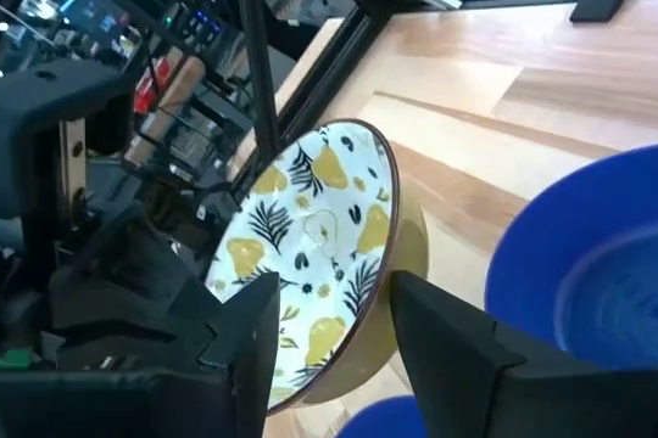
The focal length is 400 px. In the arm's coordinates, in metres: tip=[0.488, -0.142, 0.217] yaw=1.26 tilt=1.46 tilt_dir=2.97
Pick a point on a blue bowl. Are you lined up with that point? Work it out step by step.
Blue bowl: at (587, 278)
Going straight down, the gripper lands at: (365, 308)
Offset right in the picture: about 0.042 m
Offset up in the picture: about 0.067 m
Picture right, in the arm's axes = (cos(yaw), sin(yaw)) = (cos(1.26), sin(1.26)) = (0.306, 0.952)
Picture up, in the arm's axes = (-sin(yaw), cos(yaw)) = (-0.952, 0.306)
Move = offset right * picture right + offset up * picture up = 0.042 * (0.306, 0.952) + 0.067 * (-0.952, 0.306) = (-0.051, 0.060) m
Goal = tip + move = (0.488, -0.142) + (-0.051, 0.060) = (0.437, -0.082) m
Length of the move = sqrt((-0.051)^2 + 0.060^2) = 0.079 m
Lined up (within 0.02 m)? 0.079 >= 0.02, so no
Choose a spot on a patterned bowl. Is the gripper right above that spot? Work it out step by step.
Patterned bowl: at (328, 229)
Going straight down, the gripper lands at: (365, 308)
Offset right in the picture: about -0.019 m
Offset up in the picture: about 0.076 m
Picture right, in the arm's axes = (cos(yaw), sin(yaw)) = (cos(1.26), sin(1.26)) = (0.306, 0.952)
Picture up, in the arm's axes = (-sin(yaw), cos(yaw)) = (-0.952, 0.306)
Move = offset right * picture right + offset up * picture up = -0.019 * (0.306, 0.952) + 0.076 * (-0.952, 0.306) = (-0.078, 0.005) m
Goal = tip + move = (0.488, -0.142) + (-0.078, 0.005) = (0.410, -0.137) m
Length of the move = sqrt((-0.078)^2 + 0.005^2) = 0.078 m
Lined up (within 0.02 m)? 0.078 >= 0.02, so no
